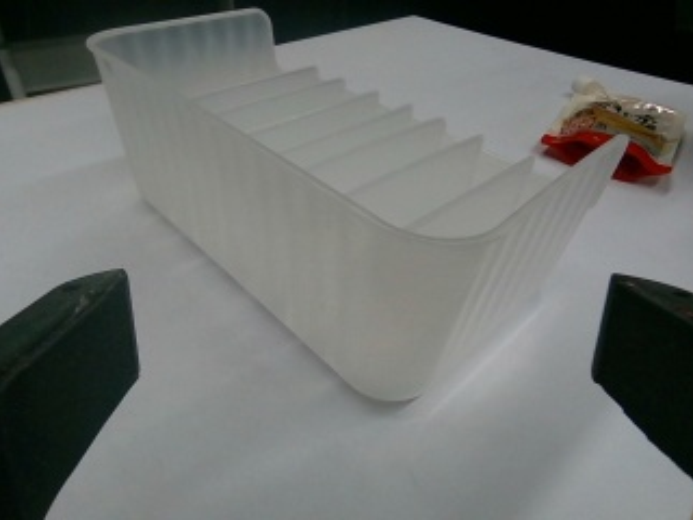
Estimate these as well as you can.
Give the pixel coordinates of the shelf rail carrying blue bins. No shelf rail carrying blue bins in view, so I can't say.
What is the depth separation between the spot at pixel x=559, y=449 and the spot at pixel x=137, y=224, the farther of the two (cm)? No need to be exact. 8 cm.
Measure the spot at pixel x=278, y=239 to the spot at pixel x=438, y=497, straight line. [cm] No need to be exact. 11 cm.
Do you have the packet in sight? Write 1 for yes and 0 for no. 1
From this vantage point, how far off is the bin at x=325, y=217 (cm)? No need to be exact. 15 cm.
